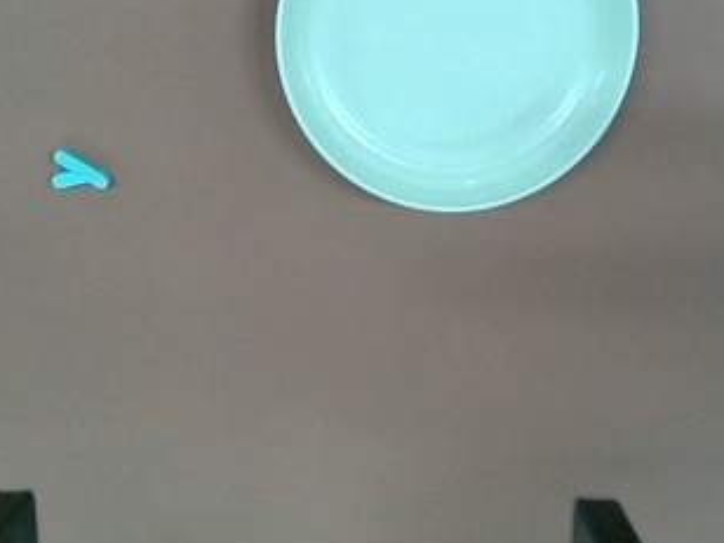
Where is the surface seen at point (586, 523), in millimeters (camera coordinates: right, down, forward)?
(35, 39, 144)

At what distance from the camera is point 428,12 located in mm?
500

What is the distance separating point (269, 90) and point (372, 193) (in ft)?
0.287

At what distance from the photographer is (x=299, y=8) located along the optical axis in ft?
1.596

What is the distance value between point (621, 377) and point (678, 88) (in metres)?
0.192

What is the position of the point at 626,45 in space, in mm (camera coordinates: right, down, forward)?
(146, -125, 490)

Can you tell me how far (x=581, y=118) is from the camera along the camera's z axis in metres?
0.514

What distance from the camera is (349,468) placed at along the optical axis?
62.6 centimetres

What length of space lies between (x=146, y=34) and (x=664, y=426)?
416 mm

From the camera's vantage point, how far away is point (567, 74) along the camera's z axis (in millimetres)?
512

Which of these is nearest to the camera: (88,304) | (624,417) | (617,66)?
(617,66)

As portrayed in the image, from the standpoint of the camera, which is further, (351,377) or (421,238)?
(351,377)

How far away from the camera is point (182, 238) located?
558 mm

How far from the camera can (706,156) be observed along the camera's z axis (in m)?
0.541

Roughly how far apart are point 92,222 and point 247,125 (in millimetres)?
113

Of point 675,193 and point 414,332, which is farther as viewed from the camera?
point 414,332

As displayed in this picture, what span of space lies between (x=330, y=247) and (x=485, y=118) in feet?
0.404

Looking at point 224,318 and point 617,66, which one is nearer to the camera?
point 617,66

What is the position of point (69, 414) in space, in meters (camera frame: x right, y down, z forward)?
(-0.191, 0.092, 0.607)

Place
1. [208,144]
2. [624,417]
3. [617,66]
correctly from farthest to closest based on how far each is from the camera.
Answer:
[624,417] → [208,144] → [617,66]

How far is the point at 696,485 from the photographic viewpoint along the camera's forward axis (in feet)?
2.082

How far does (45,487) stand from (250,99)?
0.304 meters

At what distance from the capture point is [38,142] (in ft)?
1.748
